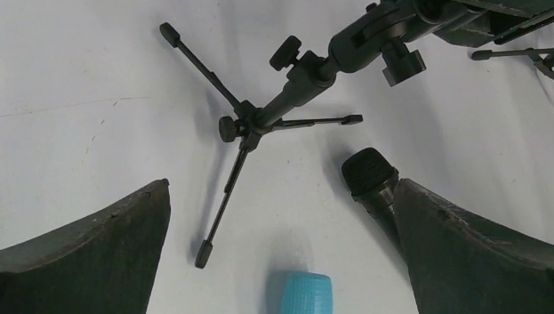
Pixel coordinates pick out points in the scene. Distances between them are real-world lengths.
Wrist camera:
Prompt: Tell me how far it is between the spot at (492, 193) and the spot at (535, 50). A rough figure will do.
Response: 0.21 m

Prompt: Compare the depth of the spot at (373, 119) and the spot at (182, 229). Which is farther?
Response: the spot at (373, 119)

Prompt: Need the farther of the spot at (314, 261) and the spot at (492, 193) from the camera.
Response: the spot at (492, 193)

